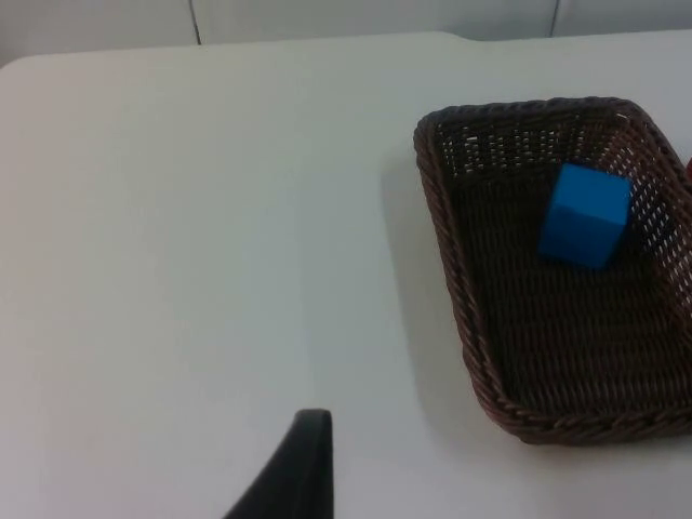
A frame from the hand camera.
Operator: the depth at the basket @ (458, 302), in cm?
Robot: Looks like 41.2cm.
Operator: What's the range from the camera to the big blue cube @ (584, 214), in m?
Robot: The big blue cube @ (584, 214) sits about 0.462m away.
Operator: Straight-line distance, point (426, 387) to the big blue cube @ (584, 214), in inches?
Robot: Somewhere around 6.4in.
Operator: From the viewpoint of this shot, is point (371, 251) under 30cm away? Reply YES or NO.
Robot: NO
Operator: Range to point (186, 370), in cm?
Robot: About 46.7cm.
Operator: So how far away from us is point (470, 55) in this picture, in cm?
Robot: Estimated at 71.9cm.
